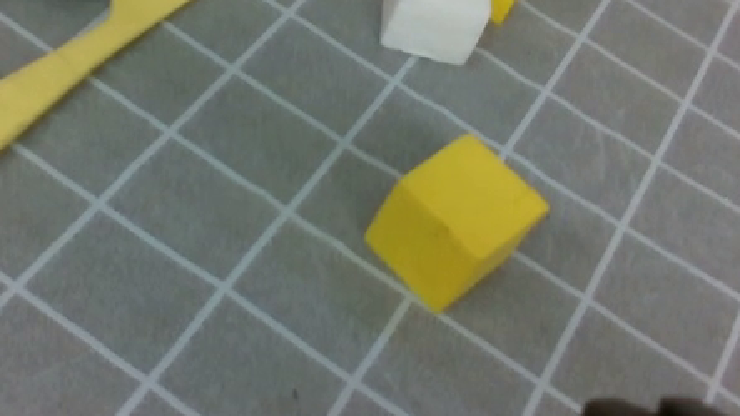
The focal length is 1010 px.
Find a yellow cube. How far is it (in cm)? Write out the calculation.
Location: (456, 223)
Edges: (396, 275), (506, 165)
Size in pixels = sqrt((506 - 396)^2 + (275 - 165)^2) = 156 px
Physical size ≈ 4.9 cm
Depth = focal length * physical size / size in pixels = 1010 * 4.9 / 156 = 31.7 cm
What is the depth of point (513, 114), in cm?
38.6
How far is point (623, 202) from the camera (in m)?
0.374
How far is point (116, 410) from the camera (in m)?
0.285
